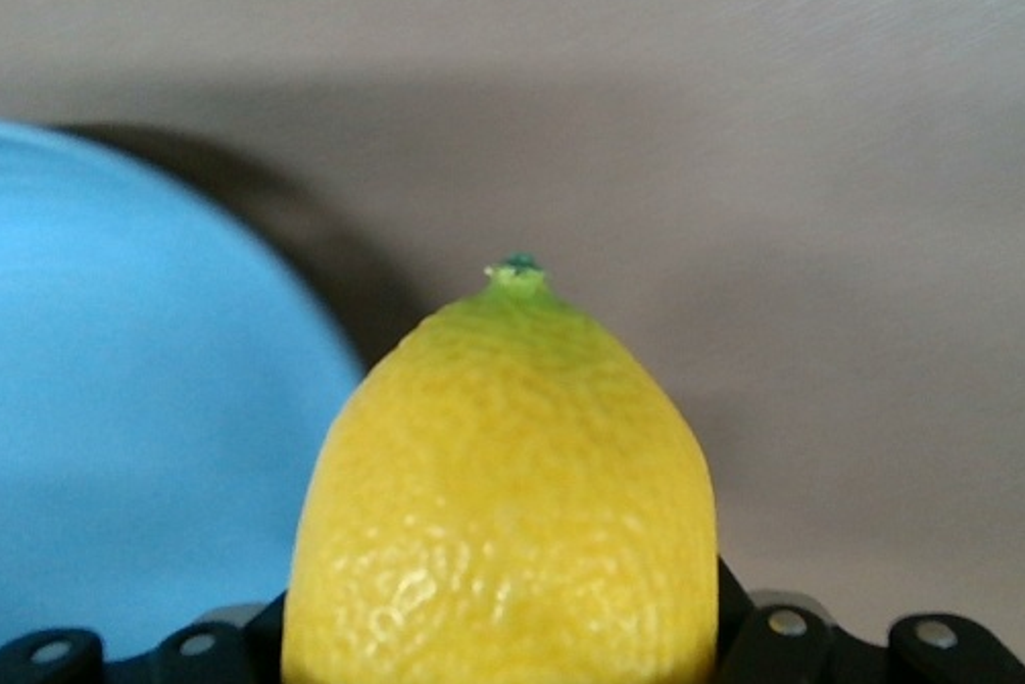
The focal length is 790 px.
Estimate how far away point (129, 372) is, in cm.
20.6
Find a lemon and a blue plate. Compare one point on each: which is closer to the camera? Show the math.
Lemon: at (505, 568), depth ≈ 9.1 cm
Blue plate: at (137, 378), depth ≈ 20.6 cm
Depths: 9.1 < 20.6
Answer: lemon
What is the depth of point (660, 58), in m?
0.193
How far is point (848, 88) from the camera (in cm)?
19.3
